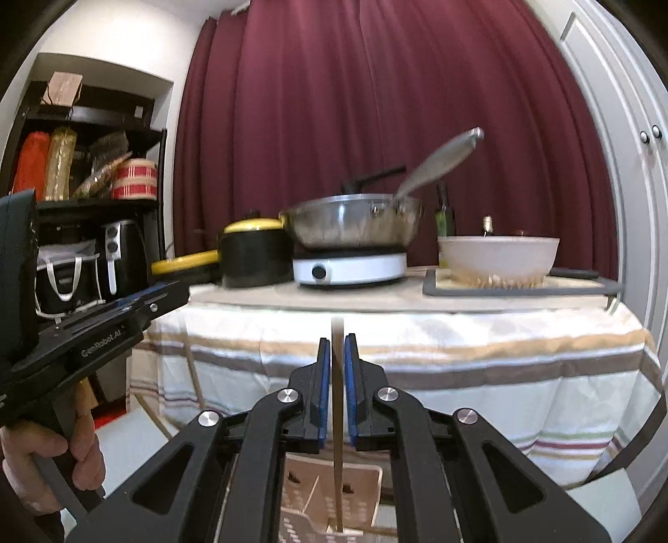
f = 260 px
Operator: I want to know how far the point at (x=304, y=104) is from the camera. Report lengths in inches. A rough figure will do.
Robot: 33 inches
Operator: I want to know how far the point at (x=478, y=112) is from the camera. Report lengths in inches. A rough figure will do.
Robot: 25 inches
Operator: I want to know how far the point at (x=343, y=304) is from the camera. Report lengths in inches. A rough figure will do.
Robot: 17 inches
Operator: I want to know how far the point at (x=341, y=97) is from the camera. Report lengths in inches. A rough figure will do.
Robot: 32 inches
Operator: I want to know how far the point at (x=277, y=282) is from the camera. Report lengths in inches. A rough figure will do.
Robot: 25 inches
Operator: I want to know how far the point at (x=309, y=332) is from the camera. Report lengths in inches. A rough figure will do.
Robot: 15 inches
